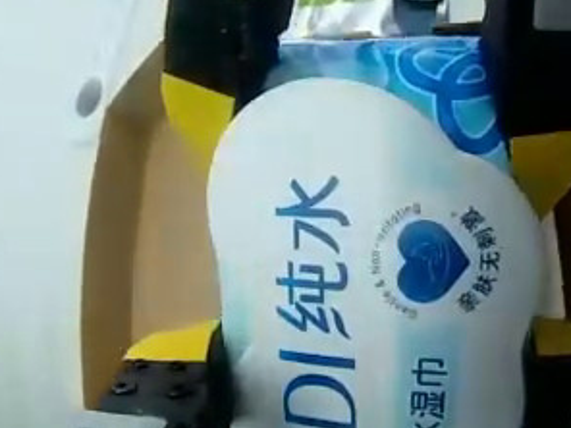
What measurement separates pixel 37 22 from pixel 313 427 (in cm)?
61.3

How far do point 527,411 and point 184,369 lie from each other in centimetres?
7.7

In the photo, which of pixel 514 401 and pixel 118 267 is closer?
pixel 514 401

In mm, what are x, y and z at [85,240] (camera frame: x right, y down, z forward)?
(-147, 24, 275)

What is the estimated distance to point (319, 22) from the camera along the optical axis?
28.8 cm

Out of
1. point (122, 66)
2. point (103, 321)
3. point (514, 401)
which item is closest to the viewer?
point (514, 401)

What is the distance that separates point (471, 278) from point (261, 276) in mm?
46

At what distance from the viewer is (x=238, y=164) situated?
0.306 feet

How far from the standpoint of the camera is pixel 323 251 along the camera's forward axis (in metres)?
0.09

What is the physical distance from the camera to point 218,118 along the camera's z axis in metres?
0.09

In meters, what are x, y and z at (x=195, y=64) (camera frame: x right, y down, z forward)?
(-0.021, -0.033, 0.087)

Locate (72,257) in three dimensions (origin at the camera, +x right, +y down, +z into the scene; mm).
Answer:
(-201, 47, 347)

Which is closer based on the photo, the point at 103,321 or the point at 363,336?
the point at 363,336

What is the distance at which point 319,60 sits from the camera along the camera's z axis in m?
0.09

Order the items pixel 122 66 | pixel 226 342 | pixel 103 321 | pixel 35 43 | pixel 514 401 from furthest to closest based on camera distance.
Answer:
pixel 35 43 → pixel 122 66 → pixel 103 321 → pixel 226 342 → pixel 514 401

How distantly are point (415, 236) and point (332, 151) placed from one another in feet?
0.08

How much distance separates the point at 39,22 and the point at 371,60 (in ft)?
1.91

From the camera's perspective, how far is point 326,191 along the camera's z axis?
8.5 cm

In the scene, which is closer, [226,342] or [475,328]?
[475,328]

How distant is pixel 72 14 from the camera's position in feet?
1.40

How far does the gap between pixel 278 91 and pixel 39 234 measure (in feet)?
1.27

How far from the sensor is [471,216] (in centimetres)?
7.7

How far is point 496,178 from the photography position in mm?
77
